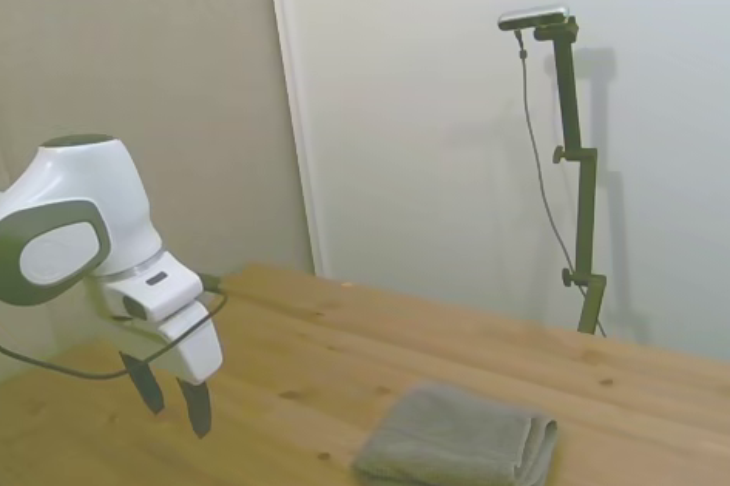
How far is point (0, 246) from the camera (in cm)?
50.1
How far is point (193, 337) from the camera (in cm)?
59.8
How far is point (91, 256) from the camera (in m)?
0.549
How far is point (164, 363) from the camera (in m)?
0.635
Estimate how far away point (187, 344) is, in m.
0.592
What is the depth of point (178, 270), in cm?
62.0
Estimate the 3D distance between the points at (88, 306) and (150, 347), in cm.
11.3
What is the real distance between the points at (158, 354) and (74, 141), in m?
0.234
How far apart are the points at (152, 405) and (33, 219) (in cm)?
31.6
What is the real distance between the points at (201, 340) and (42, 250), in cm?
17.4
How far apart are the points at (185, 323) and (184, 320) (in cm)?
0.3
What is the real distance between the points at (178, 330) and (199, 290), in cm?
4.5
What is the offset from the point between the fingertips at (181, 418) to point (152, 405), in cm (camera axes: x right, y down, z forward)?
-3.9, -1.1, 1.5
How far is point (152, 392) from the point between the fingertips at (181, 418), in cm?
4.9
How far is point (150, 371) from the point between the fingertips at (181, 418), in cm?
6.7
